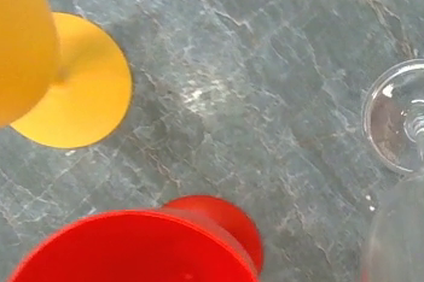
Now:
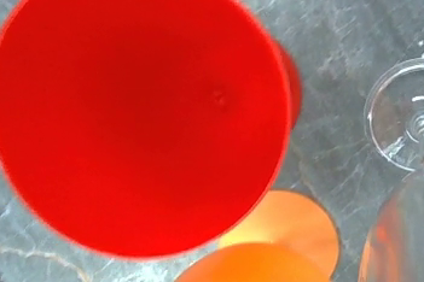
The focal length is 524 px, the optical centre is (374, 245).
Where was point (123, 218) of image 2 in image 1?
out of view
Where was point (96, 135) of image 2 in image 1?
out of view
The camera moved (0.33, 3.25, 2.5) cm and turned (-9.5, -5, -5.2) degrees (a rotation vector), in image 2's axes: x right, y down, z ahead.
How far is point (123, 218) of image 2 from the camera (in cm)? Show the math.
In image 1: out of view, so can't triangulate
Estimated depth ≈ 17.0 cm
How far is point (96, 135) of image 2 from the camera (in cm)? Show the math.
In image 1: out of view, so can't triangulate
Estimated depth ≈ 17.9 cm
